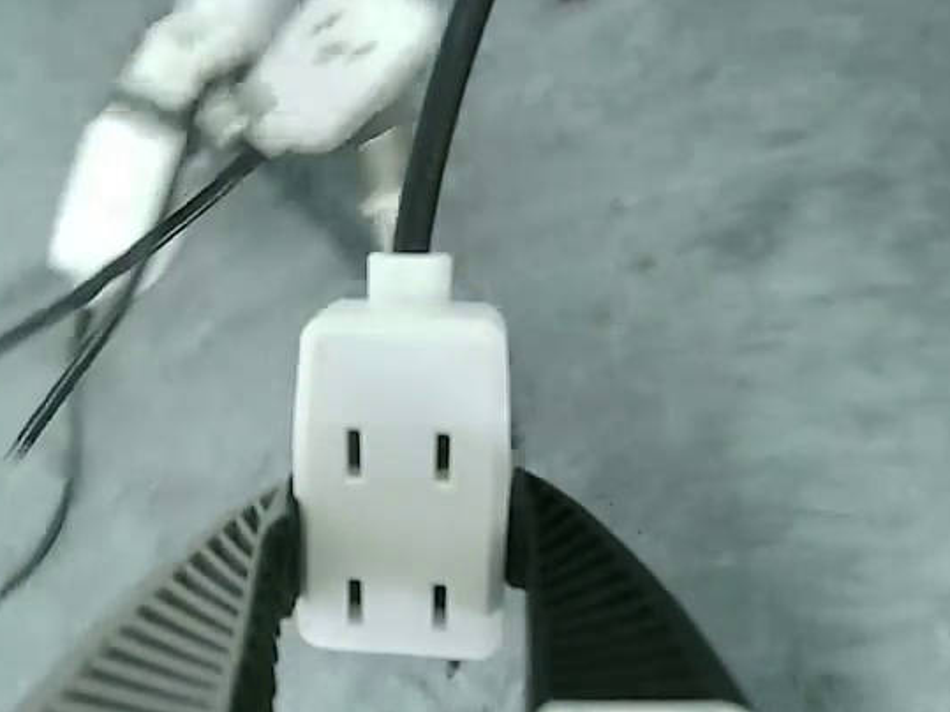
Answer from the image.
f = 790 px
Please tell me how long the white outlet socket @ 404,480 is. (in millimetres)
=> 61 mm.
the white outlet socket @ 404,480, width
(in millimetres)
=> 33 mm.
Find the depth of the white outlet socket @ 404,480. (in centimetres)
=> 11.8 cm.
